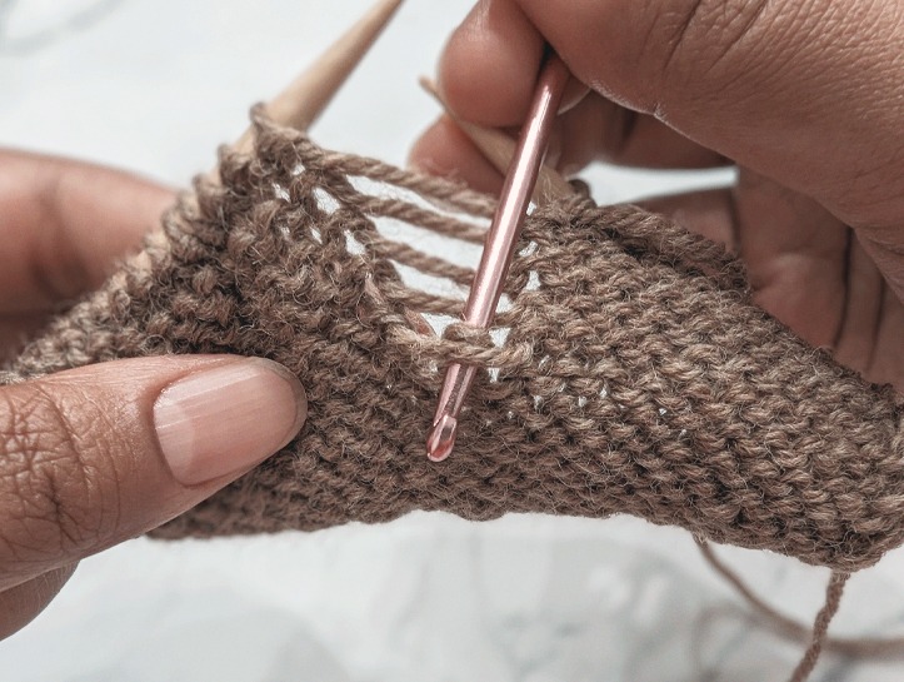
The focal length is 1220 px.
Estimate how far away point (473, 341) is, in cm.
13.5
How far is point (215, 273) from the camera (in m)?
0.144
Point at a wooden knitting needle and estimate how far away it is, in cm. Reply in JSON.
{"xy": [503, 152], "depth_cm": 15.2}
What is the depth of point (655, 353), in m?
0.141
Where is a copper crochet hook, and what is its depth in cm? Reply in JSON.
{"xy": [502, 247], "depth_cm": 13.8}
